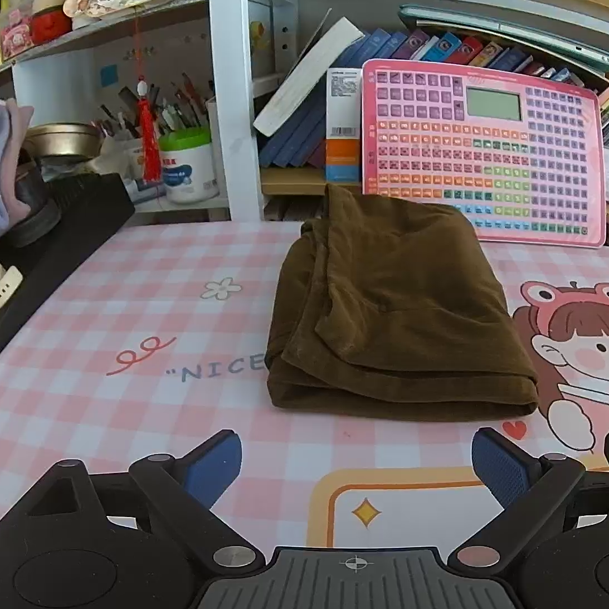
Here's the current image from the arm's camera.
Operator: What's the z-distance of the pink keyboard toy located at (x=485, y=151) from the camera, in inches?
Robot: Approximately 17.0 in
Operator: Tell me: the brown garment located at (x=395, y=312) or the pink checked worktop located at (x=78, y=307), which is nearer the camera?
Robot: The brown garment
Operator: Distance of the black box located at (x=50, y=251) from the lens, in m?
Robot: Approximately 0.371 m
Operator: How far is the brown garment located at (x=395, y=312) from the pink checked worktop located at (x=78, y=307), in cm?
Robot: Approximately 31.8 cm
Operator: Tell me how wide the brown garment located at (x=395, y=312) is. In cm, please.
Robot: Approximately 15.9 cm
